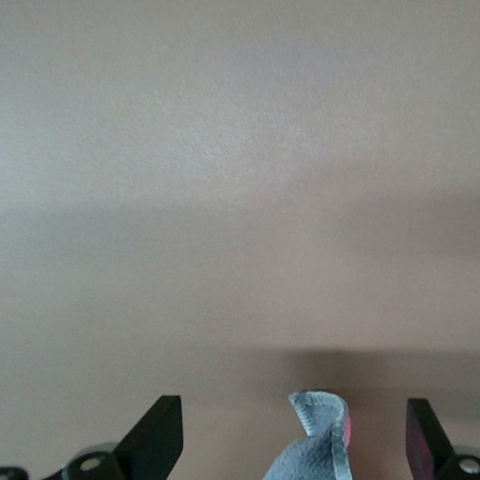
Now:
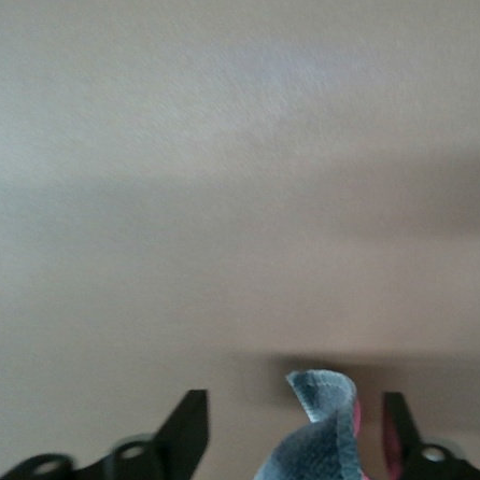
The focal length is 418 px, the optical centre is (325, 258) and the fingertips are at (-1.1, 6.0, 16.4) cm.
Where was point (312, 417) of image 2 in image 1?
[309, 432]
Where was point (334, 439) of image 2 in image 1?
[329, 448]
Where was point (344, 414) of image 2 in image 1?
[338, 427]
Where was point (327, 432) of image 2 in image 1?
[323, 442]
